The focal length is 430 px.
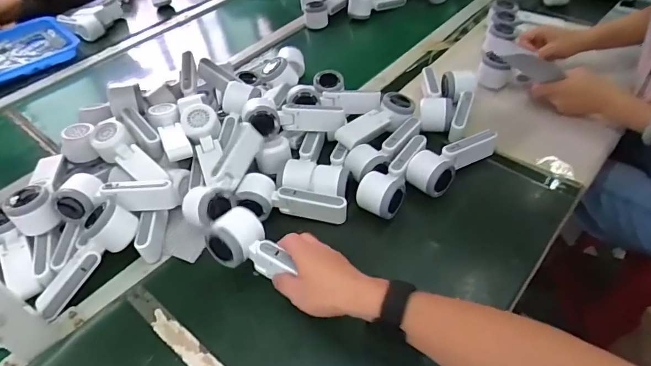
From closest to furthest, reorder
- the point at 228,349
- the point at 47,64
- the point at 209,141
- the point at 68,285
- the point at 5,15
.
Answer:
the point at 228,349 < the point at 68,285 < the point at 209,141 < the point at 47,64 < the point at 5,15

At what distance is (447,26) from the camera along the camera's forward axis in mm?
996

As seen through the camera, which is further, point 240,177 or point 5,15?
point 5,15

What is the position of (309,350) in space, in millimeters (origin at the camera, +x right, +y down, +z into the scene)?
(-18, 188, 479)

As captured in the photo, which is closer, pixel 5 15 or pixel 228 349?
pixel 228 349

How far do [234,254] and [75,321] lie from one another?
0.240 meters

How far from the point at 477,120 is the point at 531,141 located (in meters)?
0.105

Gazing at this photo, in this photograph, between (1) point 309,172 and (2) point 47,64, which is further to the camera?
(2) point 47,64

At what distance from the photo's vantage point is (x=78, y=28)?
1161 millimetres

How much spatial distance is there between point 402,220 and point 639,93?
0.435 metres

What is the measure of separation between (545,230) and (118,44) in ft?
3.741

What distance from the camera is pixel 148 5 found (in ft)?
4.545

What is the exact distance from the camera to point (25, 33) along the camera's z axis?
121.4 centimetres

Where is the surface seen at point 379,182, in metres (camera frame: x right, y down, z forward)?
(0.078, 0.000, 0.618)

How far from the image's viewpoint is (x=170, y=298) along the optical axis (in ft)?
1.855

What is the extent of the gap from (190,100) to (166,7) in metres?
0.728

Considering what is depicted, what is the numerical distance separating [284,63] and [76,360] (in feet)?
1.868

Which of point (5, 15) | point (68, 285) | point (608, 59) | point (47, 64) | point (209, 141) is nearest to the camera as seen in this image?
point (68, 285)

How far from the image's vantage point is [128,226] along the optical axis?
1.955 ft

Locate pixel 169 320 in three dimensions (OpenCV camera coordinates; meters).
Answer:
(-0.199, 0.175, 0.543)

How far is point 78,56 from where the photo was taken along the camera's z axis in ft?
3.602

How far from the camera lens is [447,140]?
72.8 cm

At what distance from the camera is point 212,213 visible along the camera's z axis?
0.559 m
